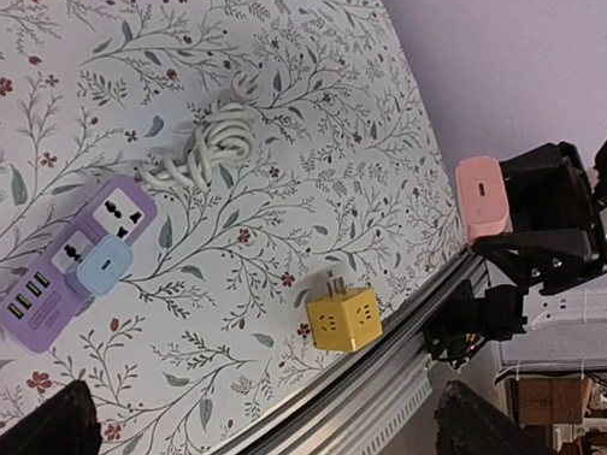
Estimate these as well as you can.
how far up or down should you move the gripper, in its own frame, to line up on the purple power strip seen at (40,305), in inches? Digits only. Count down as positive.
3.7
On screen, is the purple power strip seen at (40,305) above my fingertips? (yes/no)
Yes
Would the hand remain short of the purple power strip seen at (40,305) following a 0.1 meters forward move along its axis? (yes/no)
Yes
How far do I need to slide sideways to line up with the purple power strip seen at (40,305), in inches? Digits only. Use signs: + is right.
-6.5
